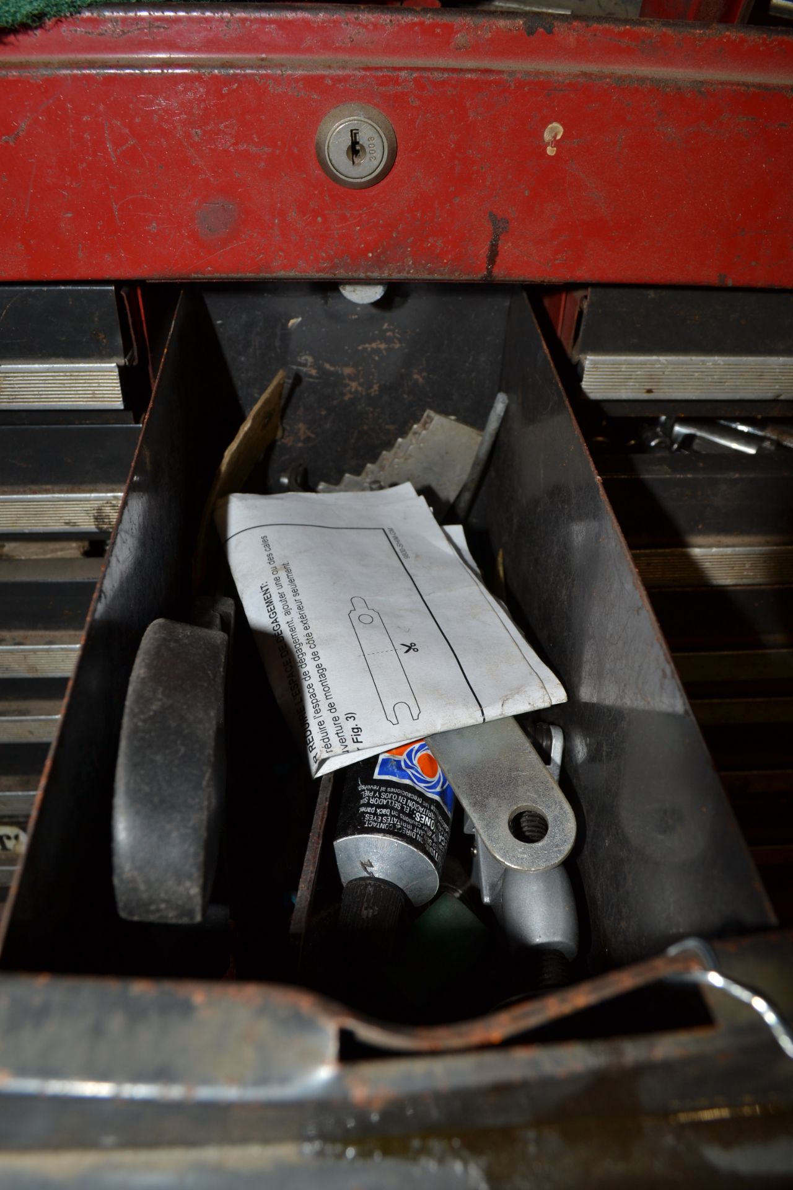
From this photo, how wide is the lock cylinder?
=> approx. 0.8 inches
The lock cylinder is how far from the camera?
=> approx. 9.1 inches
